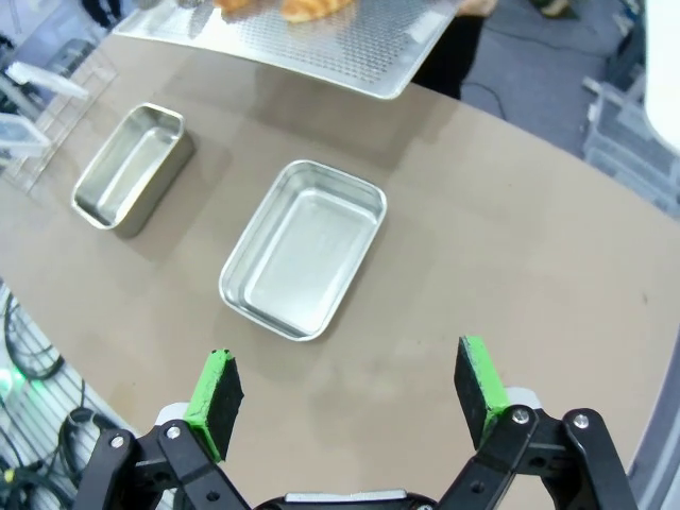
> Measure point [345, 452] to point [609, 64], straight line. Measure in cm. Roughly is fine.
238 cm
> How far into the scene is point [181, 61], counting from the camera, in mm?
590 mm
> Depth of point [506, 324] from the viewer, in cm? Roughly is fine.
41 cm
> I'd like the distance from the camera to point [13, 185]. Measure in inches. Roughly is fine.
22 in
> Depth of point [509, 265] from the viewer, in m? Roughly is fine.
0.42 m
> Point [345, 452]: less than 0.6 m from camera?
yes
